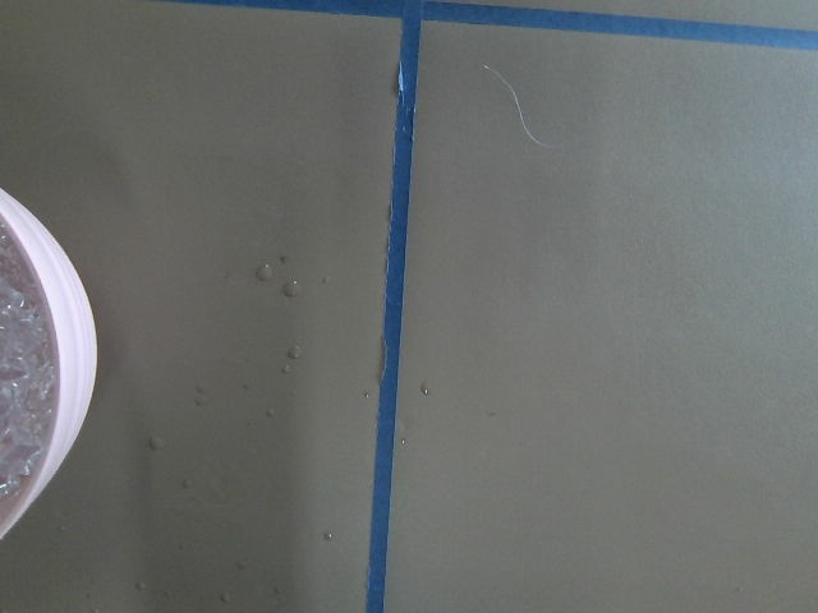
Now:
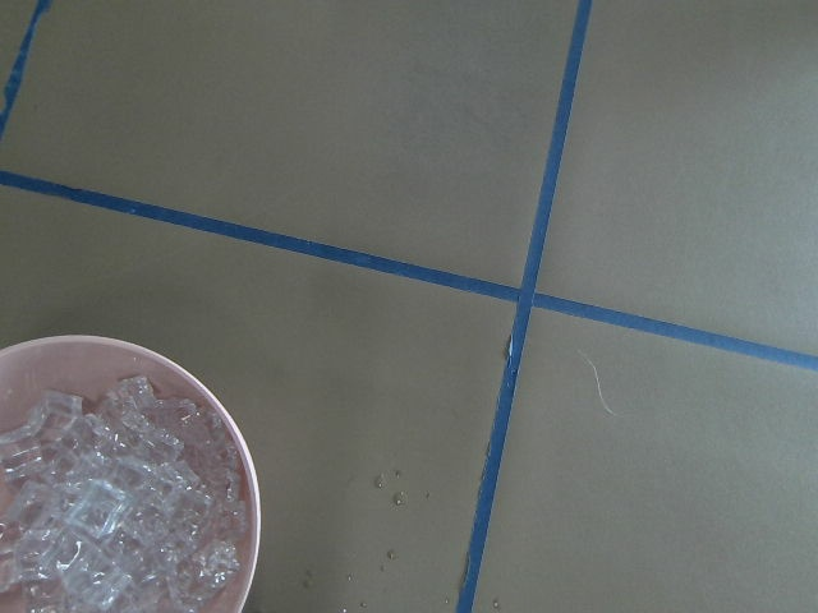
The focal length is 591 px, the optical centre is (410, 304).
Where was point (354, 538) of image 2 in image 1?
[245, 342]
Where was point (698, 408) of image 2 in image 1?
[650, 120]
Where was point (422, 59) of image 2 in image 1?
out of view
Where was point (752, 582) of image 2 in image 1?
[729, 322]
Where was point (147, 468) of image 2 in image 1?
out of view
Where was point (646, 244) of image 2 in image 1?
out of view
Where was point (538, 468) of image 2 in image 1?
[455, 226]
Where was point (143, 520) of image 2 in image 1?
out of view
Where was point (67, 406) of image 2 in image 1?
out of view
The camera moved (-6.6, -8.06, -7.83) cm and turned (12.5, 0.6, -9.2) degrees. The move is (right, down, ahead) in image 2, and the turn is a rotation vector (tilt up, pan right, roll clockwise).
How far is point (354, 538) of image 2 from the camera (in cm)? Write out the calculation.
Same point in image 1: (245, 342)
Lens distortion: small
With the camera's turn undone = (245, 342) rotated by (-12.5, -0.6, 9.2) degrees = (218, 446)
Parallax in x = 218 − 354 = -136 px
Pixels from centre = 218 − 410 = -192 px
Depth = (focal length × move right − pixels from centre × move ahead) / parallax = (591 × (-6.6) − (-192) × (-7.83)) / (-136) = (-3900.6 − 1503.36) / (-136) = -5403.96 / (-136) = 39.7 cm
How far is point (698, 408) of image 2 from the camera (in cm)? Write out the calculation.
Same point in image 1: (650, 120)
Lens distortion: small
With the camera's turn undone = (650, 120) rotated by (-12.5, -0.6, 9.2) degrees = (650, 292)
Parallax in y = 292 − 408 = -116 px
Pixels from centre = 292 − 304 = -12 px
Depth = (focal length × move down − pixels from centre × move ahead) / parallax = (591 × (-8.06) − (-12) × (-7.83)) / (-116) = (-4763.46 − 93.96) / (-116) = -4857.42 / (-116) = 41.9 cm
